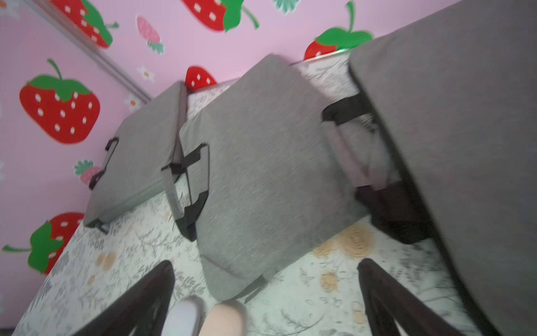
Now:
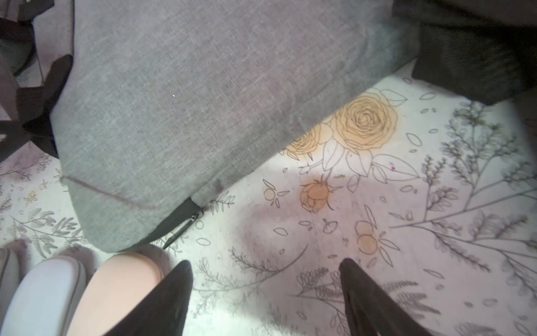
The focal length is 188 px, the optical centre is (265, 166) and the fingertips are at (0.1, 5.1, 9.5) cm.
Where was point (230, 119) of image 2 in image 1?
[283, 235]
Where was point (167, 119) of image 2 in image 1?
[253, 231]
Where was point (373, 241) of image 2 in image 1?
[362, 315]
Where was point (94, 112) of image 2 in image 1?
[218, 223]
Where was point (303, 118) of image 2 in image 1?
[320, 236]
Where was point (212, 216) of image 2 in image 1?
[271, 287]
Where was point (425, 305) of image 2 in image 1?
out of view
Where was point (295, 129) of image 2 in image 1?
[316, 241]
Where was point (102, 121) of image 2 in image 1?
[221, 228]
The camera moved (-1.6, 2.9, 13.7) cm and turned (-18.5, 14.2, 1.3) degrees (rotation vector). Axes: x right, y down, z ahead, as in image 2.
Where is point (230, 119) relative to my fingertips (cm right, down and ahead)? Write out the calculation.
Same point in image 1: (283, 235)
Lens distortion: small, but non-square pixels can throw off triangulation
Depth by eye ≈ 10.8 cm
Right of the camera ≈ -2.0 cm
Down from the camera ≈ -2.5 cm
From the fingertips = (right, down, depth) - fingertips = (-2.0, -2.5, 10.8) - (0.1, 5.1, 9.5) = (-2.1, -7.6, 1.3) cm
If I closed now, would that point be between the fingertips? no
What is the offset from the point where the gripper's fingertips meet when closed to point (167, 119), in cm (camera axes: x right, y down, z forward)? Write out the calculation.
Same point in image 1: (253, 231)
Lens distortion: small, but non-square pixels can throw off triangulation
Depth by eye ≈ 11.8 cm
Right of the camera ≈ -6.1 cm
Down from the camera ≈ -2.7 cm
From the fingertips = (right, down, depth) - fingertips = (-6.1, -2.7, 11.8) - (0.1, 5.1, 9.5) = (-6.2, -7.8, 2.3) cm
If I closed now, would that point be between the fingertips? no
